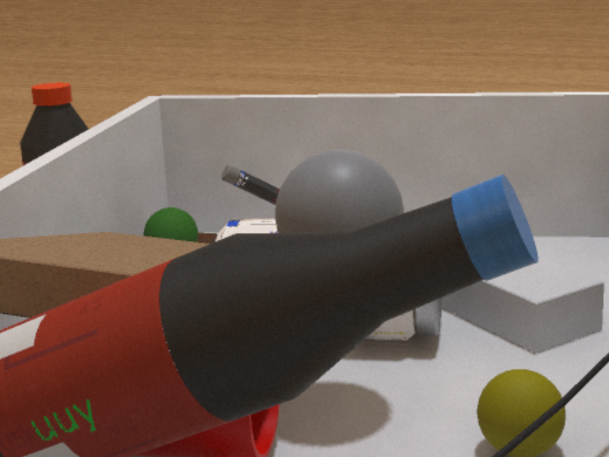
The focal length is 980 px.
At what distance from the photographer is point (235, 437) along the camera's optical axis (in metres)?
0.44

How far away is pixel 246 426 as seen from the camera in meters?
0.44

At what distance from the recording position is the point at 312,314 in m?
0.31

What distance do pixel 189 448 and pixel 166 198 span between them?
16.33 inches

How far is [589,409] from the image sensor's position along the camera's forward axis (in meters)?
0.52

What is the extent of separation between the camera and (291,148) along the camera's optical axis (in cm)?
81.3

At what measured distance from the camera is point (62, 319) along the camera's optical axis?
13.55 inches

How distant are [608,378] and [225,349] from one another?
12.52 inches

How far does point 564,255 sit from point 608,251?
0.04 m

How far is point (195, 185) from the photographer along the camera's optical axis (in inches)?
32.98

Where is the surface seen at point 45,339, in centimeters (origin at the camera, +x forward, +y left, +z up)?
(34.1, 8.8, -3.8)

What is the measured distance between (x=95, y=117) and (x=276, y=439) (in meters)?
0.96

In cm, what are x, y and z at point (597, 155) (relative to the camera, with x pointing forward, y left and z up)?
(77.0, -23.2, 5.8)

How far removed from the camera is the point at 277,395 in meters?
0.32
